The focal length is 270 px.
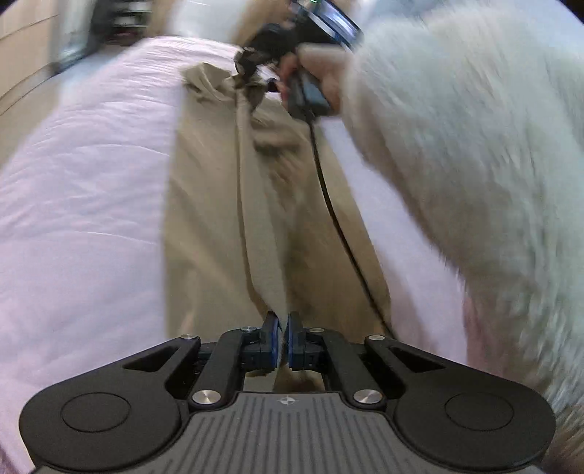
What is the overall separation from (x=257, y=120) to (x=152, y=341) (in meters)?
0.35

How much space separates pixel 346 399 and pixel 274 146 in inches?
14.48

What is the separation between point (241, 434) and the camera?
0.05 metres

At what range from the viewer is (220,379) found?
0.225 ft

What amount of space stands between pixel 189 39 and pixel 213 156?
747mm

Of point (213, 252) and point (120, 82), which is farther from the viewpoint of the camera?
point (120, 82)

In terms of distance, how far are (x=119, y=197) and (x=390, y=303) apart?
33.1 centimetres

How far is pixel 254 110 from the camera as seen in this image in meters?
0.40

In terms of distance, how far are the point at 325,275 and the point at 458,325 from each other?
25.8cm

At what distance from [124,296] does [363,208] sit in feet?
1.15

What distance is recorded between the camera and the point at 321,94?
239 millimetres

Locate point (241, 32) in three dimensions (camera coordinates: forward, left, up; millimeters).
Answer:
(2236, 532, 2413)

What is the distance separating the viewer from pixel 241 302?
0.23 m

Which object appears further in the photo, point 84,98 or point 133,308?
point 84,98

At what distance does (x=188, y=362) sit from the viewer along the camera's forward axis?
0.267ft

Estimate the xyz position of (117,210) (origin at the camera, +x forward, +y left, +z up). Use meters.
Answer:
(0.230, 0.170, 0.043)

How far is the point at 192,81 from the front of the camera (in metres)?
0.41

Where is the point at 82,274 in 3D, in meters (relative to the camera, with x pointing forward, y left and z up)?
(0.182, 0.175, -0.017)

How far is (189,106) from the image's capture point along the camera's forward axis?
37.7cm

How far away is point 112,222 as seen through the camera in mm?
220

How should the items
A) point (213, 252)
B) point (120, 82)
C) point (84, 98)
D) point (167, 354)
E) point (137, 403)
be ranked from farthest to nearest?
point (120, 82) > point (84, 98) > point (213, 252) > point (167, 354) > point (137, 403)

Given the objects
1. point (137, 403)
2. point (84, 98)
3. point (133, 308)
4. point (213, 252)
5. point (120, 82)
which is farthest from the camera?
point (120, 82)
